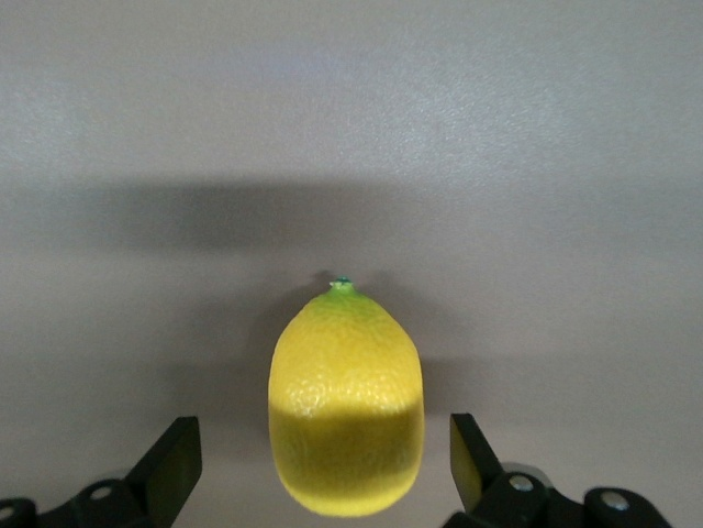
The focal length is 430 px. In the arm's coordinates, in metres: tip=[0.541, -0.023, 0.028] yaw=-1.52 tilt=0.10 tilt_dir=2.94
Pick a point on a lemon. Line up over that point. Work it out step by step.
Lemon: at (345, 382)
Spot straight below the gripper: (326, 420)
Offset right in the picture ~ 0.008 m
Offset up in the picture ~ 0.026 m
Picture right, in the arm's axes = (cos(yaw), sin(yaw)) = (cos(-1.52), sin(-1.52)) = (0.051, -0.999)
Picture up, in the arm's axes = (-sin(yaw), cos(yaw)) = (0.999, 0.051)
Move = offset right * picture right + offset up * picture up = 0.008 * (0.051, -0.999) + 0.026 * (0.999, 0.051) = (0.026, -0.007) m
Goal = tip + move = (0.541, -0.023) + (0.026, -0.007) = (0.567, -0.030) m
Length of the move = sqrt(0.026**2 + (-0.007)**2) = 0.027 m
Already lined up (within 0.02 m)? 0.027 >= 0.02, so no
